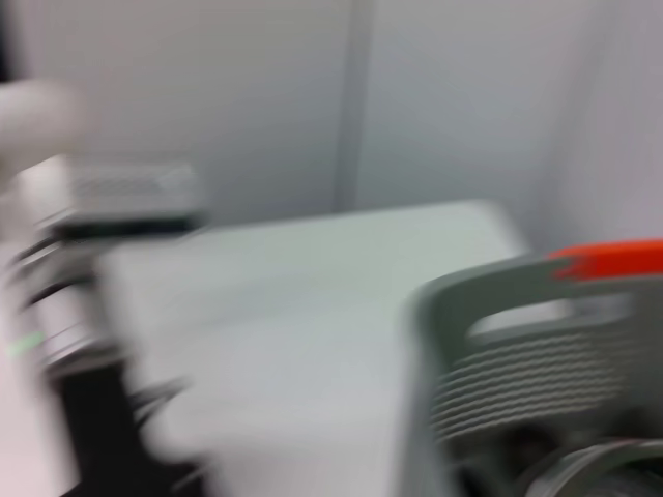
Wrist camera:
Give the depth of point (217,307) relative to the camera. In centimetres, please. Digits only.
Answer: 65
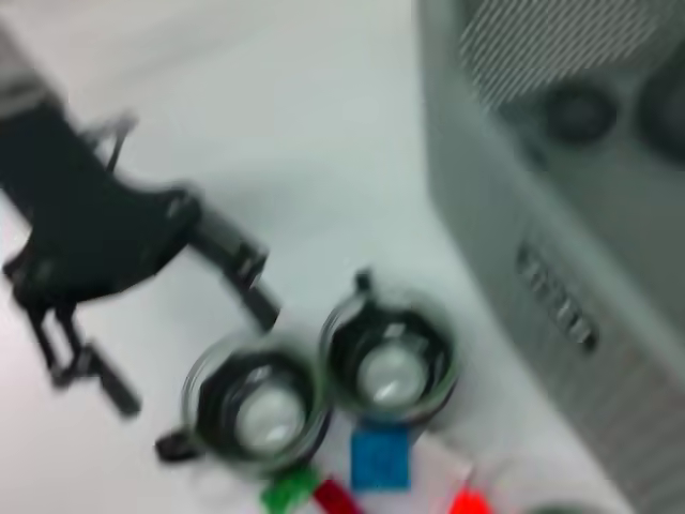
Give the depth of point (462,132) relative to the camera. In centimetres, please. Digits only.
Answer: 30
